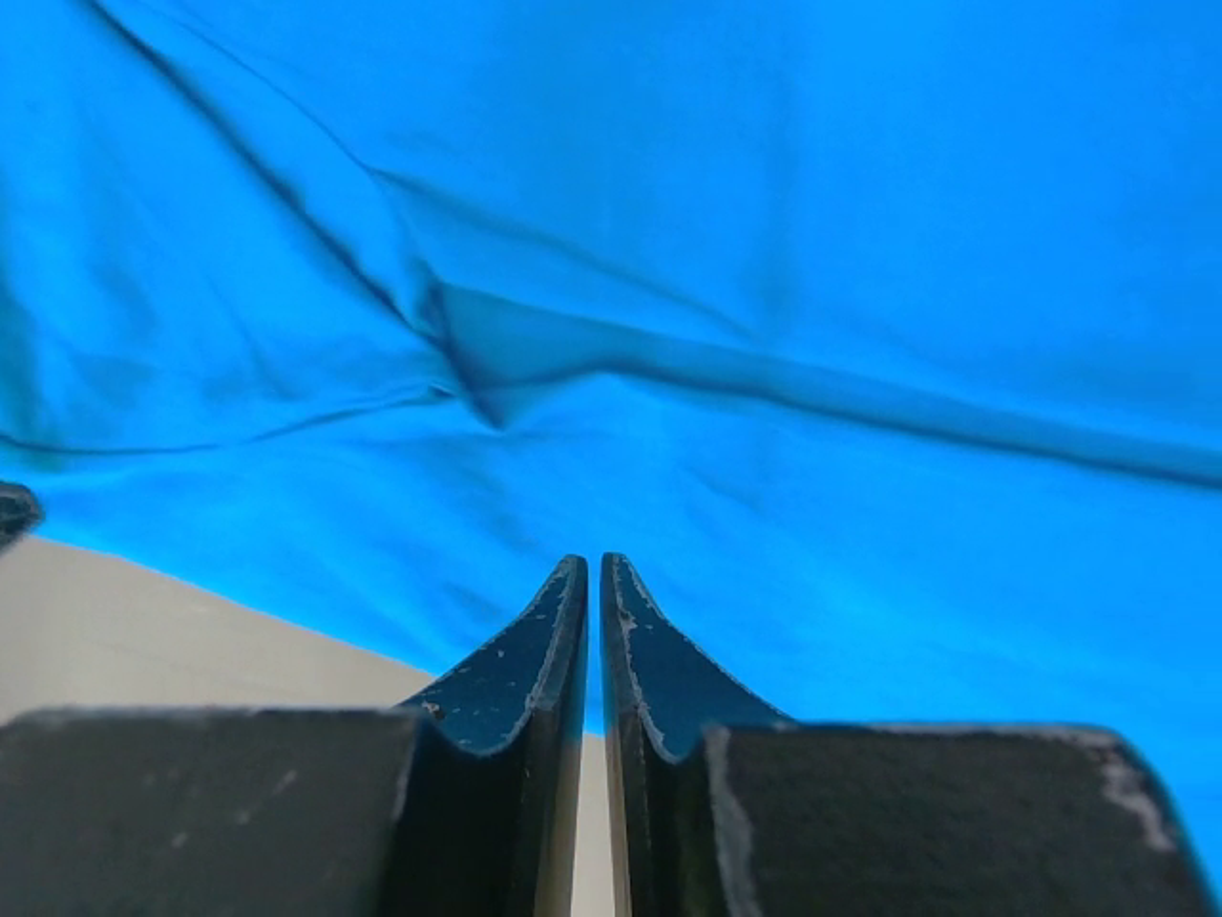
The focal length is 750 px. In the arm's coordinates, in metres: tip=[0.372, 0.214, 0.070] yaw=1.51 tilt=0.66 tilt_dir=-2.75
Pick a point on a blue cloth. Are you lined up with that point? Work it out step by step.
Blue cloth: at (812, 306)
Going straight down, the gripper lands at: (659, 488)
Offset right in the image ≈ 0.035 m
Offset up in the image ≈ 0.049 m
Image right, in the arm's axes = (cos(yaw), sin(yaw)) = (cos(1.51), sin(1.51)) = (0.061, 0.998)
Image up, in the arm's axes = (-sin(yaw), cos(yaw)) = (-0.998, 0.061)
Move = offset right * image right + offset up * image up = 0.035 * (0.061, 0.998) + 0.049 * (-0.998, 0.061) = (-0.047, 0.038) m
Goal = tip + move = (0.372, 0.214) + (-0.047, 0.038) = (0.325, 0.252) m
Distance to move = sqrt((-0.047)^2 + 0.038^2) = 0.060 m
Lined up (within 0.02 m)? 0.060 >= 0.02, so no
